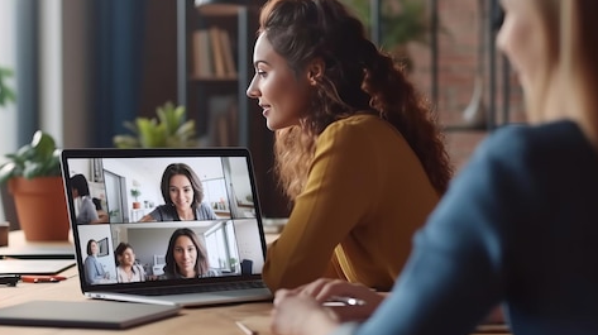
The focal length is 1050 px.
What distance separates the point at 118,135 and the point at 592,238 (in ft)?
16.1

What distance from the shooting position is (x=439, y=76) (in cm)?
588

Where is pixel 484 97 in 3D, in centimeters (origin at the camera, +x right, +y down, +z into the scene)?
(102, -38, 580)

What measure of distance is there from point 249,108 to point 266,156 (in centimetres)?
29

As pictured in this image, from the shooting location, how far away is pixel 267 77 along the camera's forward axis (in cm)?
184

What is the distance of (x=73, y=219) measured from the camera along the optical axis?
1.48 meters

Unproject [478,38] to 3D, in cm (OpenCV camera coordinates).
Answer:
(99, -71, 584)

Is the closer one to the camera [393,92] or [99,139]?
[393,92]

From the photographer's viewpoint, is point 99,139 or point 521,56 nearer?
point 521,56

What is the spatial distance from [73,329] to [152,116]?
4904 millimetres

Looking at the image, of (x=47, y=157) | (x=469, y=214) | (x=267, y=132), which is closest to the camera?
(x=469, y=214)

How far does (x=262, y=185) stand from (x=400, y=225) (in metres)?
4.50

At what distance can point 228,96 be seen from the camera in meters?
5.77

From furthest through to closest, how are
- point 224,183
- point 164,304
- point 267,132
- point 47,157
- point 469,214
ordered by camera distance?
point 267,132
point 47,157
point 224,183
point 164,304
point 469,214

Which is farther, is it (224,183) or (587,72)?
(224,183)

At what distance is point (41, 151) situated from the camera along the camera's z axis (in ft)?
8.34

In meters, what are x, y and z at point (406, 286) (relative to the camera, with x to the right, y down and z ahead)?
(0.09, 0.10, 0.88)

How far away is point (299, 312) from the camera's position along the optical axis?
3.70 ft

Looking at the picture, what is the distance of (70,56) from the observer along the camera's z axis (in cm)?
526

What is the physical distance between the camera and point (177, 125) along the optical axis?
5008 millimetres

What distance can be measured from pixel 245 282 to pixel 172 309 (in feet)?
0.92

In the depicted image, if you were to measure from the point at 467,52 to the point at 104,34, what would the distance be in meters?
1.99

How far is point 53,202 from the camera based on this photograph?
2519 millimetres
